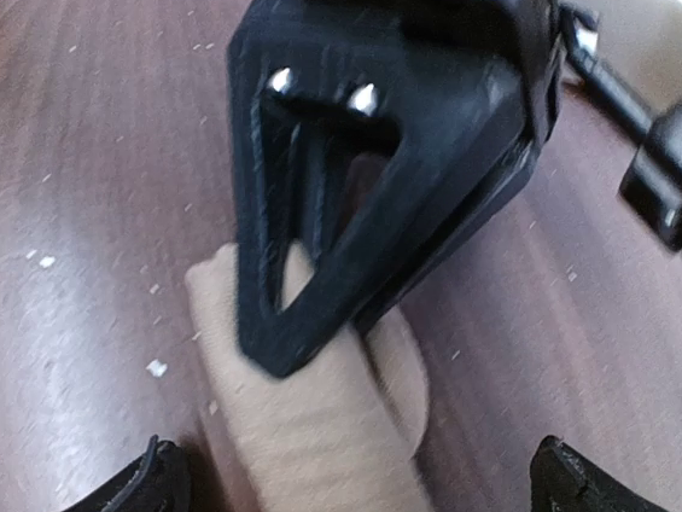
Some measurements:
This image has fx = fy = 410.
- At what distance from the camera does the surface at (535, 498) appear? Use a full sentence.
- From the lens, the surface at (535, 498) is about 0.086 m away.
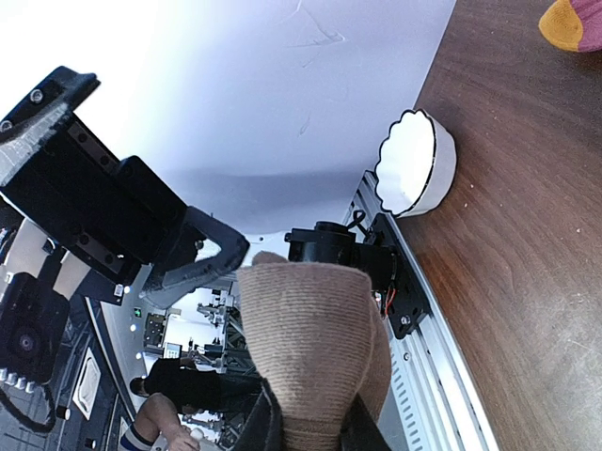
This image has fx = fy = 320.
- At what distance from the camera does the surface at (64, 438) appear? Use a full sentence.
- From the lens, the surface at (64, 438) is about 2.633 m away.
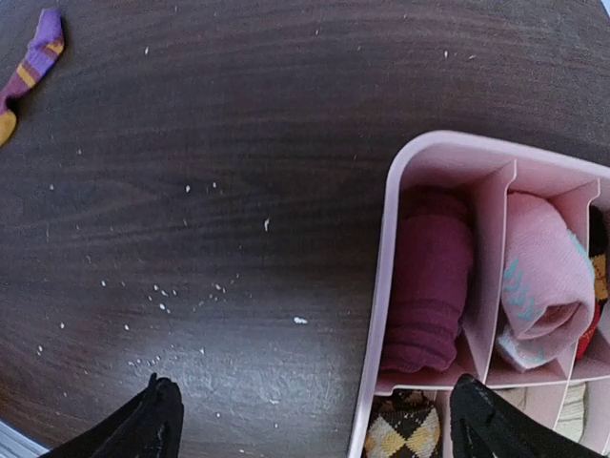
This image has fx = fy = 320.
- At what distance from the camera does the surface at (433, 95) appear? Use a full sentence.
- From the lens, the surface at (433, 95) is about 0.219 m away.
